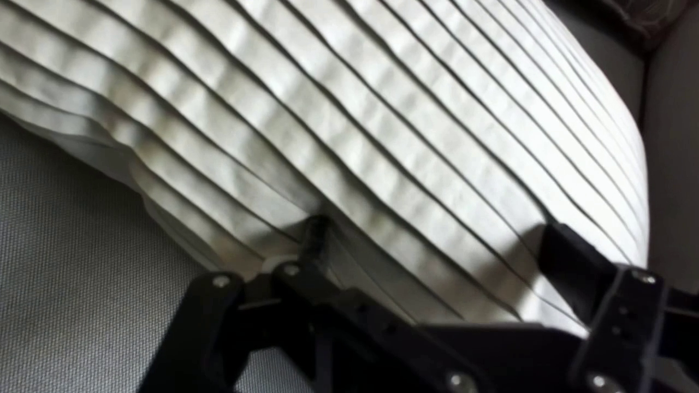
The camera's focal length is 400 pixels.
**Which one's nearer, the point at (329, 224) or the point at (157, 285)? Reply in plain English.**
Closer: the point at (329, 224)

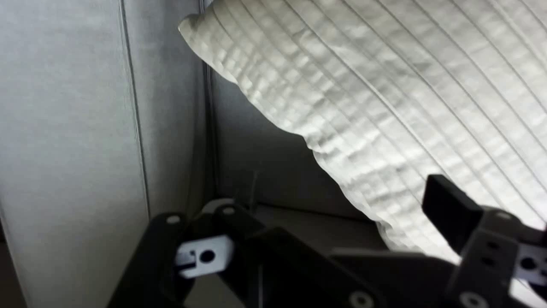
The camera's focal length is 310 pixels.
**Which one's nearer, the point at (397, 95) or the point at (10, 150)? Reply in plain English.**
Closer: the point at (397, 95)

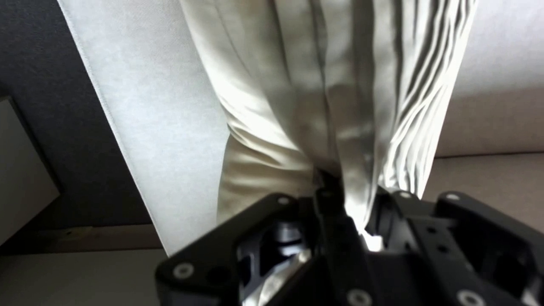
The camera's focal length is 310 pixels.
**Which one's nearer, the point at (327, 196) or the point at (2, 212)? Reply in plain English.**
Closer: the point at (327, 196)

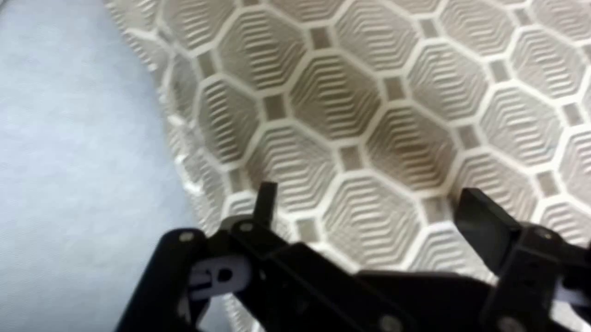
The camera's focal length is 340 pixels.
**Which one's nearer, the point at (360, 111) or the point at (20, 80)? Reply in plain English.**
Closer: the point at (360, 111)

